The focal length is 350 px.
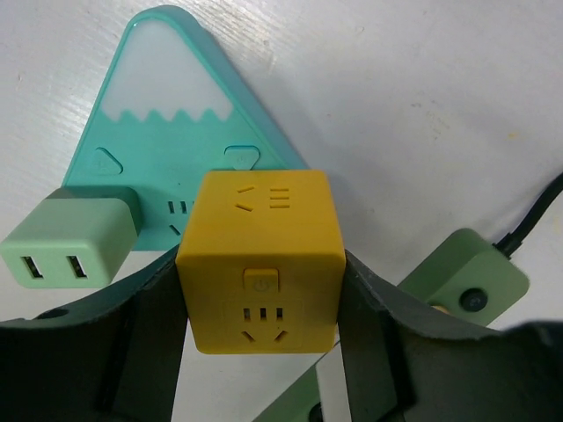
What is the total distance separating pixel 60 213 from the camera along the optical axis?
0.495 ft

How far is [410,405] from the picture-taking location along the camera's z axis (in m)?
0.068

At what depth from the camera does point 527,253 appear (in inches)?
8.92

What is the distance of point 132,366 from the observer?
8.4 cm

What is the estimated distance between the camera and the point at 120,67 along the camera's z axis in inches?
5.92

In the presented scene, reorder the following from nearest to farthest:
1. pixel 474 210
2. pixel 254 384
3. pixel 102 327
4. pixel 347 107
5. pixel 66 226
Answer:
pixel 102 327
pixel 66 226
pixel 347 107
pixel 474 210
pixel 254 384

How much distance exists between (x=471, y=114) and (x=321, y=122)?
3.37 inches

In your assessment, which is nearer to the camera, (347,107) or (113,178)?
(113,178)

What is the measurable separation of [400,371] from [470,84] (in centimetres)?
17.7

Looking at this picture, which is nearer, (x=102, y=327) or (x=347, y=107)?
(x=102, y=327)

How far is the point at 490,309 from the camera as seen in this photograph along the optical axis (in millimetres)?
207

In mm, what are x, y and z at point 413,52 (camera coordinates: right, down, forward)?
(71, -86, 181)

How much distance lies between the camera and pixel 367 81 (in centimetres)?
18.7

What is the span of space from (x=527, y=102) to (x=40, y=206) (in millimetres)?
258

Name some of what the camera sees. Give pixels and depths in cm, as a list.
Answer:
- yellow cube [259, 238]: 12.6 cm
- pale green block [66, 242]: 13.7 cm

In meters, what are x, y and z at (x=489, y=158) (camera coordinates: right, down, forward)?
(0.124, -0.032, 0.203)

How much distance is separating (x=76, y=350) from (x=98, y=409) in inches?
0.85

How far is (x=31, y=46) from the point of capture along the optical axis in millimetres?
179
